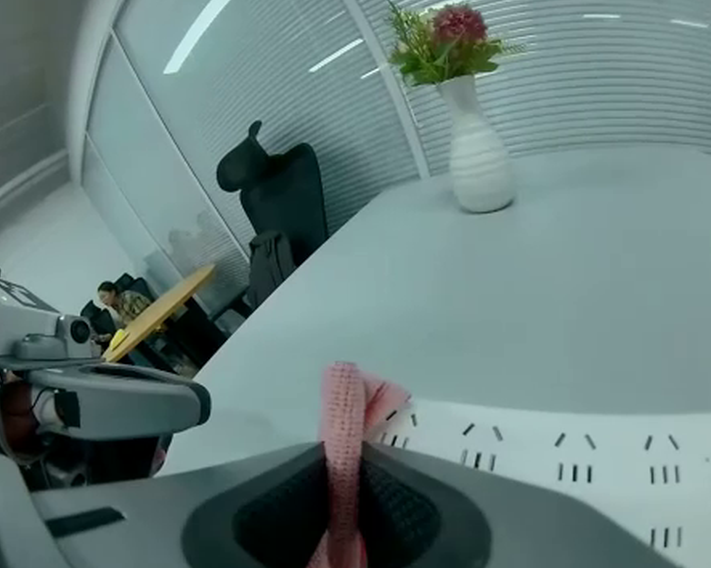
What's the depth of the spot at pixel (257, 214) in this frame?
~1064 mm
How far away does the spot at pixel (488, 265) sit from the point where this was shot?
~252 mm
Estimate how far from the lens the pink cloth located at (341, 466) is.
~75 mm
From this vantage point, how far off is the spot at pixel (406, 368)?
~182 mm
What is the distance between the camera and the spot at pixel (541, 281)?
~198 mm
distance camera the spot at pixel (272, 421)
~187 mm
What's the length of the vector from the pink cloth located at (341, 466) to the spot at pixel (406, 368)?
~117 mm
